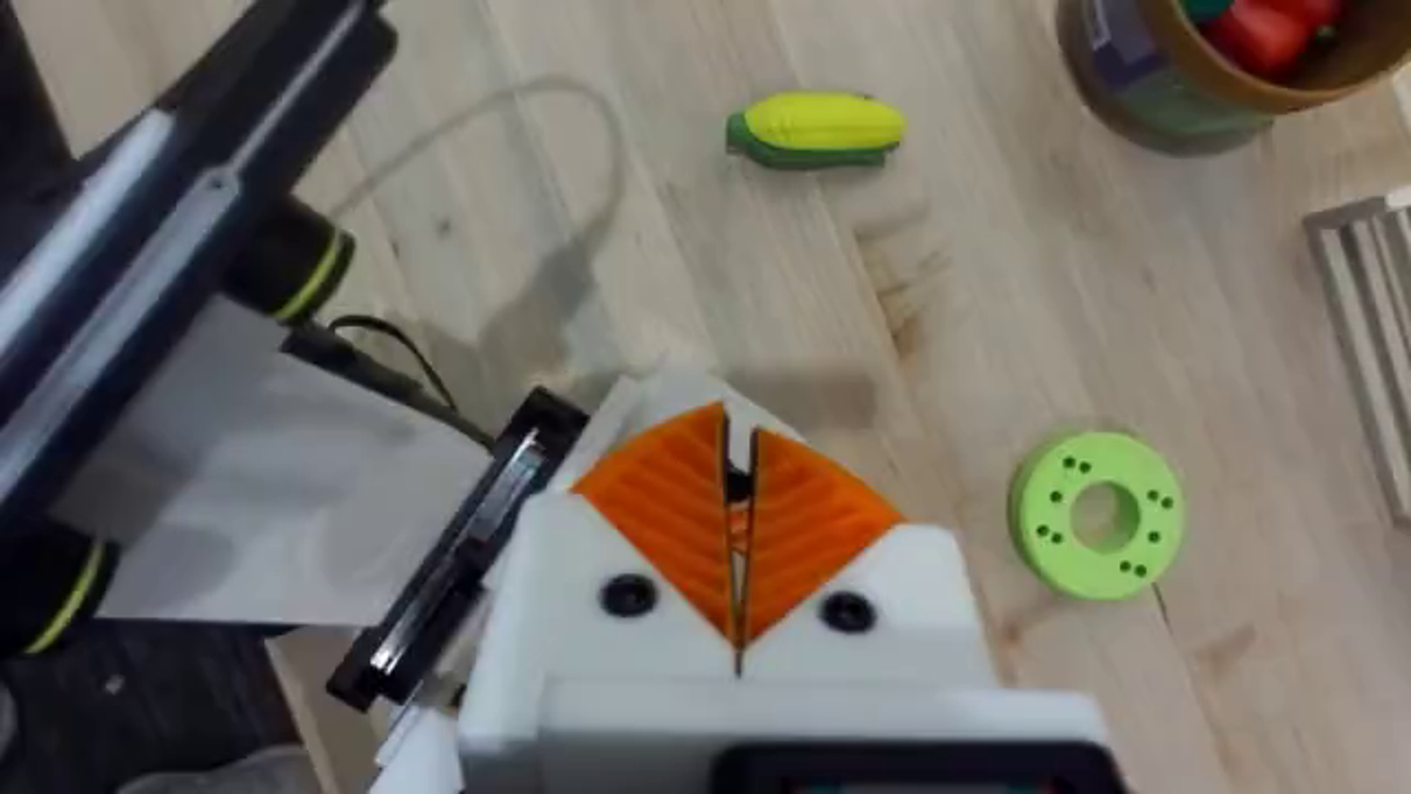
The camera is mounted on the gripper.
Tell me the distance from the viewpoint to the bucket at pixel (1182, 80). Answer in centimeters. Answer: 36.6
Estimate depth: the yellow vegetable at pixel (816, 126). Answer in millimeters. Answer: 396
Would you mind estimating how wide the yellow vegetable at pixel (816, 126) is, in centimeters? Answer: 3.7
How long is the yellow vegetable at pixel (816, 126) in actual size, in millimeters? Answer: 92
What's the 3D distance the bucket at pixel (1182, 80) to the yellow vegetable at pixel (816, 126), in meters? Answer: 0.166
